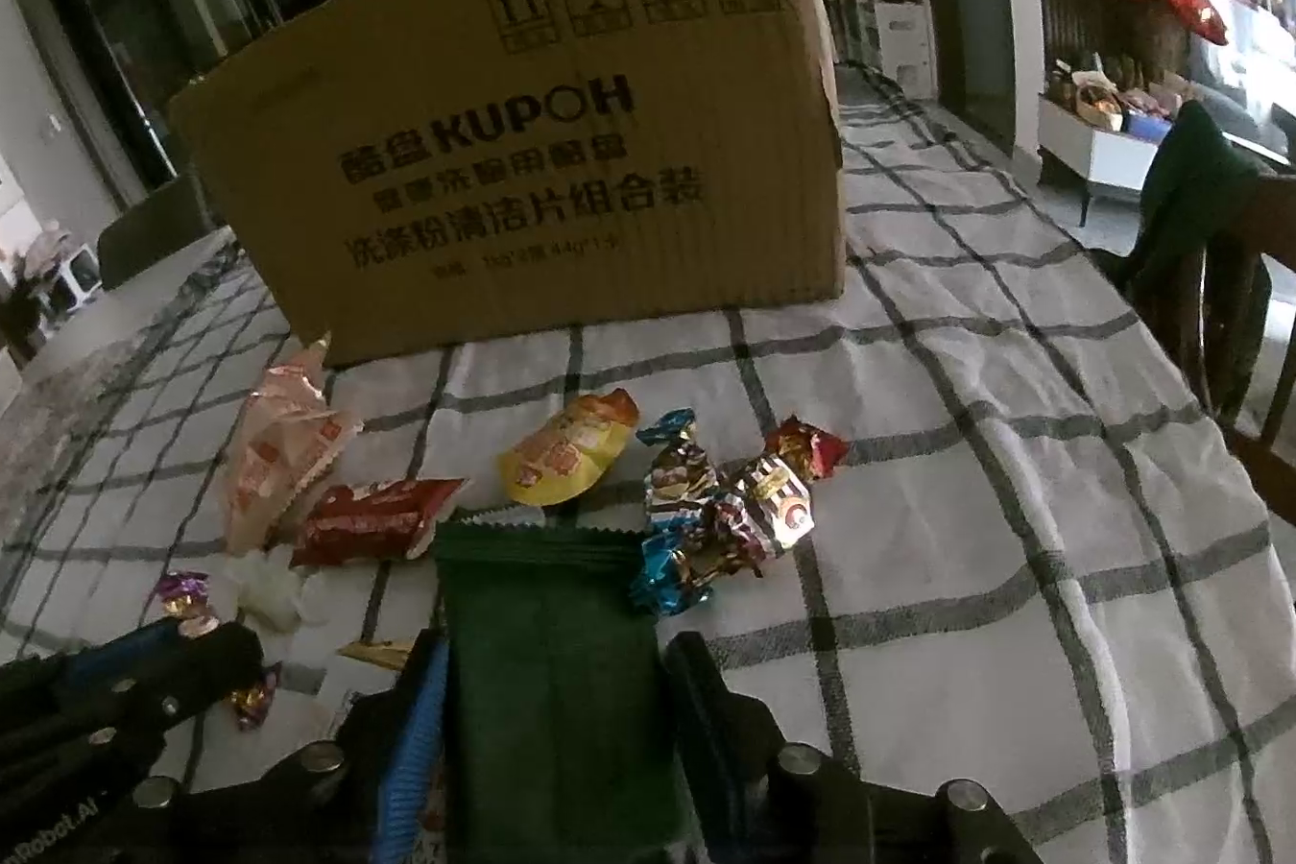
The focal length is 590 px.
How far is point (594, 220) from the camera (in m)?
0.184
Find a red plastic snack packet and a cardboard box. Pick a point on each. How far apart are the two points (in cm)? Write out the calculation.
Red plastic snack packet: at (356, 520), depth ~ 16.3 cm
Cardboard box: at (575, 113), depth ~ 15.3 cm
Gap in the image plane ~ 13.7 cm
Depth gap = 16.3 - 15.3 = 1.0 cm
Distance = sqrt(gap in the image plane**2 + depth gap**2) = sqrt(13.7**2 + 1.0**2) = 13.7 cm
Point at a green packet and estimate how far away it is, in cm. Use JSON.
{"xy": [569, 802], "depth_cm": 9.5}
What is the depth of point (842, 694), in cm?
11.0
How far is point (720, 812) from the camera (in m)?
0.071
